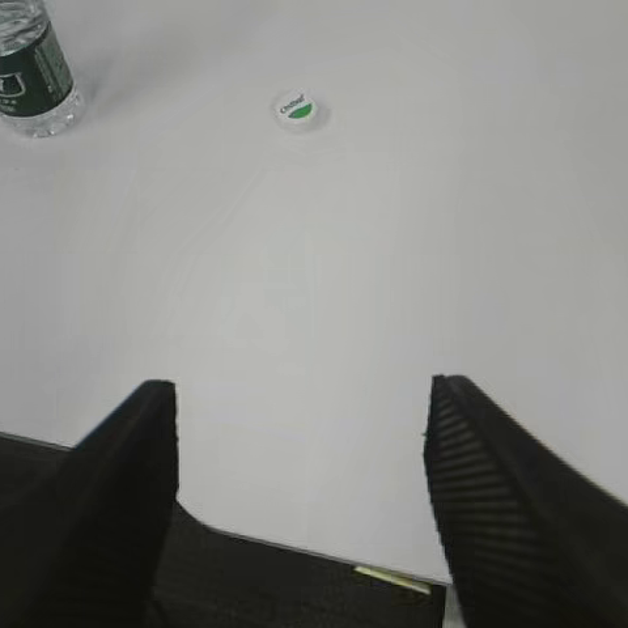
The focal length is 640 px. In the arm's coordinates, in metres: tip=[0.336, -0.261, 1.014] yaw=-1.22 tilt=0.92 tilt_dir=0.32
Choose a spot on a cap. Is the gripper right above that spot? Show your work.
Cap: pixel (298, 110)
Spot straight below the gripper: (271, 605)
Gap right in the image ≈ 0.011 m
Gap up in the image ≈ 0.292 m
Image right, in the arm's axes = (cos(yaw), sin(yaw)) = (cos(-1.22), sin(-1.22)) = (0.344, -0.939)
Image up, in the arm's axes = (-sin(yaw), cos(yaw)) = (0.939, 0.344)
Move = gap right × image right + gap up × image up = 0.011 × (0.344, -0.939) + 0.292 × (0.939, 0.344) = (0.278, 0.090) m
Goal = tip + move = (0.336, -0.261) + (0.278, 0.090) = (0.614, -0.171) m
Distance to move = √(0.278² + 0.090²) = 0.292 m
Lined up (within 0.02 m)? 0.292 ≥ 0.02, so no
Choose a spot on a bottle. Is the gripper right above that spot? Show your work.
Bottle: pixel (16, 59)
Spot straight below the gripper: (271, 605)
Gap right in the image ≈ -0.165 m
Gap up in the image ≈ 0.282 m
Image right, in the arm's axes = (cos(yaw), sin(yaw)) = (cos(-1.22), sin(-1.22)) = (0.344, -0.939)
Image up, in the arm's axes = (-sin(yaw), cos(yaw)) = (0.939, 0.344)
Move = gap right × image right + gap up × image up = -0.165 × (0.344, -0.939) + 0.282 × (0.939, 0.344) = (0.208, 0.252) m
Goal = tip + move = (0.336, -0.261) + (0.208, 0.252) = (0.544, -0.009) m
Distance to move = √(0.208² + 0.252²) = 0.327 m
Lined up (within 0.02 m)? 0.327 ≥ 0.02, so no
